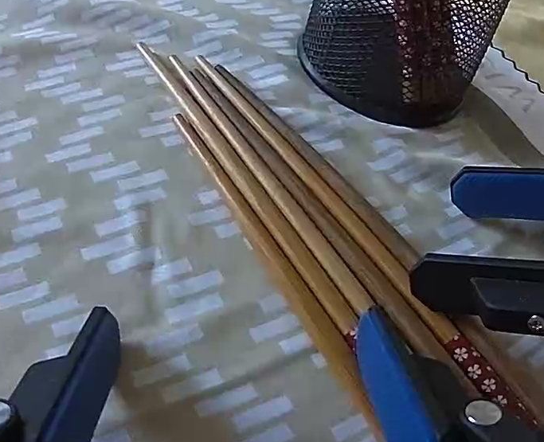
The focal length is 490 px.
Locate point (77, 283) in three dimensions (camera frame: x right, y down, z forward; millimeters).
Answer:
(-55, 18, 131)

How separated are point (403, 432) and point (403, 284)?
0.218 ft

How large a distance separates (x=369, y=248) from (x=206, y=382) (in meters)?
0.064

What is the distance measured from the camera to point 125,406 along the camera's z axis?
11.3cm

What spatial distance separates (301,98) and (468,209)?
3.10 inches

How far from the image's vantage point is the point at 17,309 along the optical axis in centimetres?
12.2

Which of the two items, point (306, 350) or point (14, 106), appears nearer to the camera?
point (306, 350)

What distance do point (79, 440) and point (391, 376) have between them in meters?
0.063

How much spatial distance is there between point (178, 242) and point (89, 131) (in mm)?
56

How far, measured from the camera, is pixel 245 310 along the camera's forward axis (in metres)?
0.136

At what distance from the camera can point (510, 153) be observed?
0.197 m

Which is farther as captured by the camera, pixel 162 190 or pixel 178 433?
pixel 162 190

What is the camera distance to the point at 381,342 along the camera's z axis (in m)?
0.103

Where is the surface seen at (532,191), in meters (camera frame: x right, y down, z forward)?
(0.088, -0.009, 0.149)

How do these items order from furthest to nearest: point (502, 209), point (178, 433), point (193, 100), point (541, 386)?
point (193, 100), point (502, 209), point (541, 386), point (178, 433)

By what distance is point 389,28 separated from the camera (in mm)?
167

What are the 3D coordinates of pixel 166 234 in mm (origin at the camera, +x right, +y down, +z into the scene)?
(-32, 4, 145)

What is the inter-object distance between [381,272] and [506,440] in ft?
0.265

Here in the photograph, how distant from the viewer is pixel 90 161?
0.156 m

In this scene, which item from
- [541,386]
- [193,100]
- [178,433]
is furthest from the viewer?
[193,100]

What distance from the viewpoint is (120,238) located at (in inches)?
5.58

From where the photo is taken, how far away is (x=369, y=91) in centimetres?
18.7
